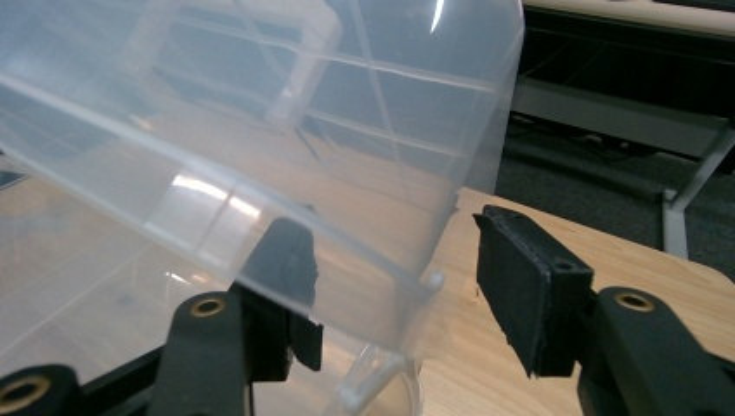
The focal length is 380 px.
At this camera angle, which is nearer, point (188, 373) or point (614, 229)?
point (188, 373)

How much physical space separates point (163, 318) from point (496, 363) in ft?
0.956

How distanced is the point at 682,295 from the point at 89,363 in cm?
55.2

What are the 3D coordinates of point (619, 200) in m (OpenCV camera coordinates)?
(1.044, -0.037, 1.537)

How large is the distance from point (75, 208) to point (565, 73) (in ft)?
5.834

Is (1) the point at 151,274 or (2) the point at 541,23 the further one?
(2) the point at 541,23

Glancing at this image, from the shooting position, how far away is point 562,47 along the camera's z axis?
5.142ft

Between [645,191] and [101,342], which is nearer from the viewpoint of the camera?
[101,342]

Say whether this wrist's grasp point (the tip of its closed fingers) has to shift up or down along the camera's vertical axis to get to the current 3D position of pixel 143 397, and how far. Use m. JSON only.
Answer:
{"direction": "down", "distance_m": 0.022}

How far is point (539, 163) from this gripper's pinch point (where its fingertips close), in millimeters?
1810

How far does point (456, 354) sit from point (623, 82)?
168.6 cm

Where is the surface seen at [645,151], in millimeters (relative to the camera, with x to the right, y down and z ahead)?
(1332, -274, 1777)

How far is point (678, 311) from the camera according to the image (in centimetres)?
36.7

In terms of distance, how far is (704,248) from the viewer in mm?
1347

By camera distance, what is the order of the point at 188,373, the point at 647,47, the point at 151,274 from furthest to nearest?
the point at 647,47 → the point at 151,274 → the point at 188,373

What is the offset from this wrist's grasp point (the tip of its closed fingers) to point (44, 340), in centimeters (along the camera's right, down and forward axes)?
(-27.9, 10.2, 20.1)

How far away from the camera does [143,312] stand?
0.335m

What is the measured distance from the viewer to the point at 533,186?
5.232 feet

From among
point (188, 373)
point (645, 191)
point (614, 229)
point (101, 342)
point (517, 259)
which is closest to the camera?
point (188, 373)

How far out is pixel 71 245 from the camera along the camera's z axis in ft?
1.303

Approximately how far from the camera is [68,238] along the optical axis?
1.326 ft

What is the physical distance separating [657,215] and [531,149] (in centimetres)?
58.4

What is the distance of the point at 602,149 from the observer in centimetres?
183.7

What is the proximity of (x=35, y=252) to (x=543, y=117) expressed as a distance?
65.17 inches

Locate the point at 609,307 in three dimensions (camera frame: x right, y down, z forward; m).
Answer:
(0.042, 0.017, 0.064)

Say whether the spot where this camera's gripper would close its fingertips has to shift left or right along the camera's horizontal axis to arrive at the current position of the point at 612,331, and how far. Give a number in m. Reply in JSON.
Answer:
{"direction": "right", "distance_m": 0.031}

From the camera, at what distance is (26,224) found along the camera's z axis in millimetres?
419
